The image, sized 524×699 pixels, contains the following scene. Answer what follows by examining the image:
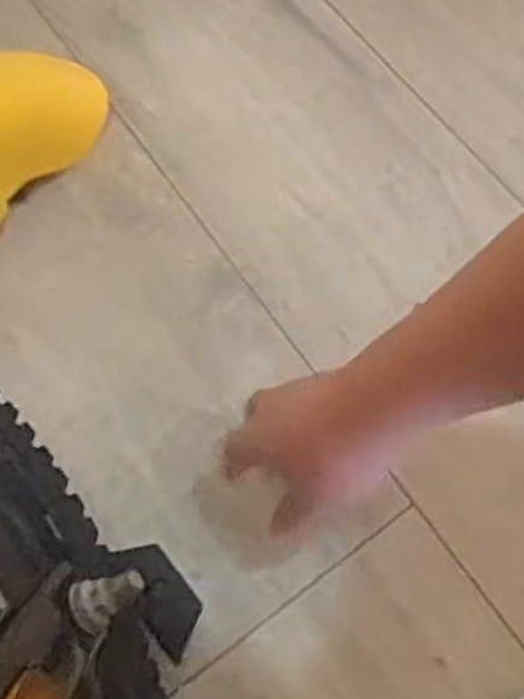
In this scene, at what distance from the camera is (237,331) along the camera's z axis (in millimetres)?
639

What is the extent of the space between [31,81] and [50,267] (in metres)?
0.140

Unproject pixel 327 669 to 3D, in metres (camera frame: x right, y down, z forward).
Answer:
(0.040, 0.187, 0.564)

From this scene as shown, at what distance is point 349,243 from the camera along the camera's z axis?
65.5 cm

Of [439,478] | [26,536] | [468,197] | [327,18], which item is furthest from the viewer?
[327,18]

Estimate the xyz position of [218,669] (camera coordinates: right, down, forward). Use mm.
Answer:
(-24, 185, 564)

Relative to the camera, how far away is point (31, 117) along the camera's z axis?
0.670 m

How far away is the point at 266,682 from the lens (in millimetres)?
562

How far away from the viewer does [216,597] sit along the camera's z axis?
0.577 metres

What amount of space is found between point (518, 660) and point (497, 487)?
3.97 inches

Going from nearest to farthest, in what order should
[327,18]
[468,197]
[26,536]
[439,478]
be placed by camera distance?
1. [26,536]
2. [439,478]
3. [468,197]
4. [327,18]

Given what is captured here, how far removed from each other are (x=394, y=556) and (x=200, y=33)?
0.439 metres

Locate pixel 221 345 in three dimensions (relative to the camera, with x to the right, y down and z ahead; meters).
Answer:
(-0.028, -0.004, 0.638)

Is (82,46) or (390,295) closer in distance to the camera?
(390,295)

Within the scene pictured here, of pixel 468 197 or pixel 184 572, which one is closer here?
pixel 184 572

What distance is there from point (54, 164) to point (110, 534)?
0.279 meters

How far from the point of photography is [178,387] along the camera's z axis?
0.632m

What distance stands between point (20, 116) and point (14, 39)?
5.15 inches

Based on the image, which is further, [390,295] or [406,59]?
[406,59]

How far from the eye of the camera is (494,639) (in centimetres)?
55.7

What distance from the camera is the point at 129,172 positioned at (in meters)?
0.691

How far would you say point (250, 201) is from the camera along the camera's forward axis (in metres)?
0.677

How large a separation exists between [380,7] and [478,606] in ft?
1.535
